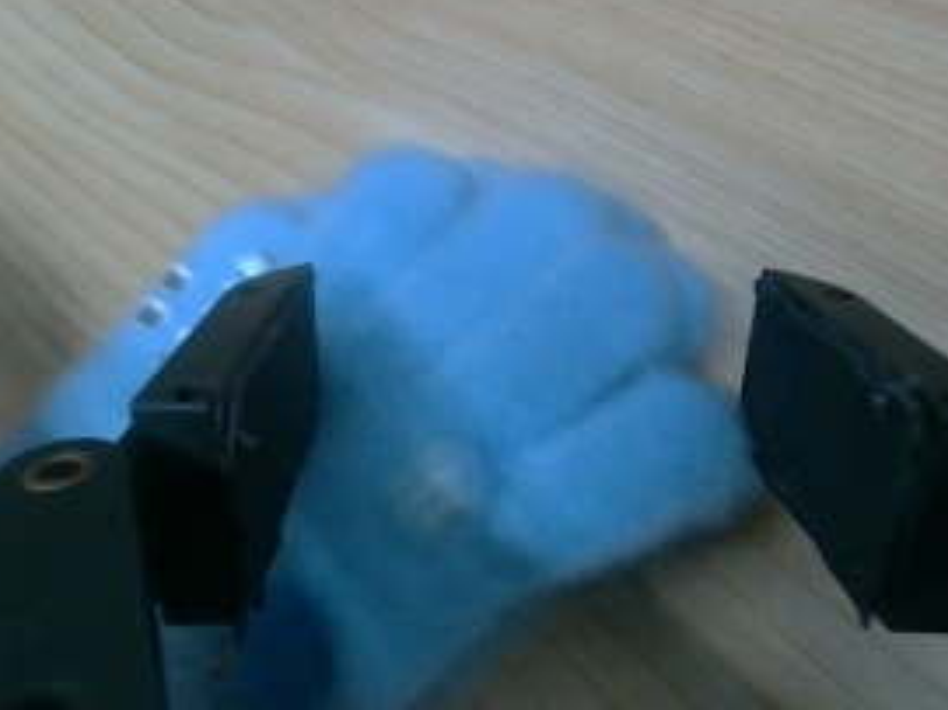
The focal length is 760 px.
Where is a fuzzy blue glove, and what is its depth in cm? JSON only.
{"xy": [526, 452], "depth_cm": 10.2}
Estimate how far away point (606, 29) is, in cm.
14.9
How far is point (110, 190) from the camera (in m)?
0.15
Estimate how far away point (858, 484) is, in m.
0.07
